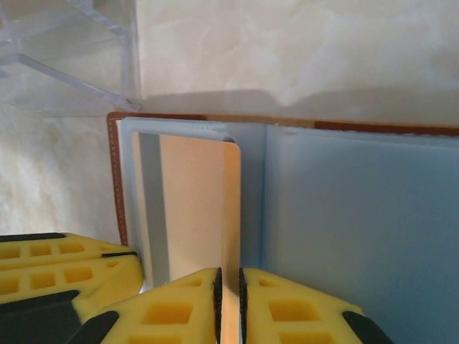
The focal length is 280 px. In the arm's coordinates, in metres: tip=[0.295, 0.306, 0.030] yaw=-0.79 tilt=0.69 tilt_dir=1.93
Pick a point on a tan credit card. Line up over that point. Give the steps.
Tan credit card: at (190, 208)
Spot straight below the gripper: (231, 281)
Error right in the picture ~ -0.018 m
Error up in the picture ~ 0.023 m
Picture right, in the arm's axes = (cos(yaw), sin(yaw)) = (cos(-0.79), sin(-0.79)) = (0.704, -0.710)
Picture up, in the arm's axes = (-sin(yaw), cos(yaw)) = (0.710, 0.704)
Move = error right * picture right + error up * picture up = -0.018 * (0.704, -0.710) + 0.023 * (0.710, 0.704) = (0.004, 0.029) m
New position = tip + move = (0.295, 0.306) + (0.004, 0.029) = (0.299, 0.335) m
Distance to move = sqrt(0.004**2 + 0.029**2) = 0.029 m
Lined up to begin with (within 0.02 m)? 0.029 >= 0.02, so no
